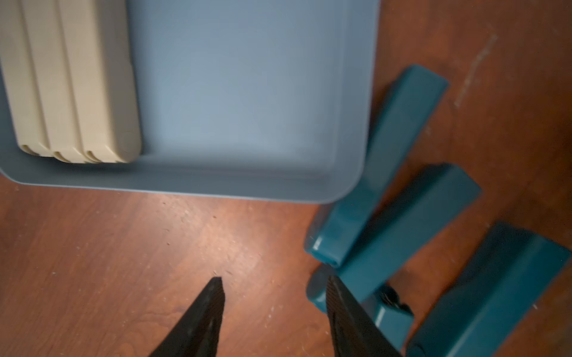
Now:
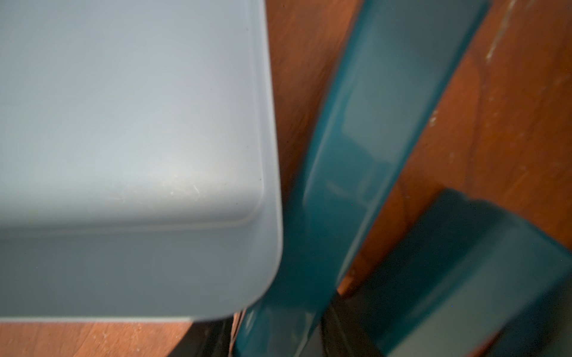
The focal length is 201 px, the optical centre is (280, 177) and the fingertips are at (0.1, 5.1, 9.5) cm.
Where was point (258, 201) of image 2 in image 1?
[328, 167]
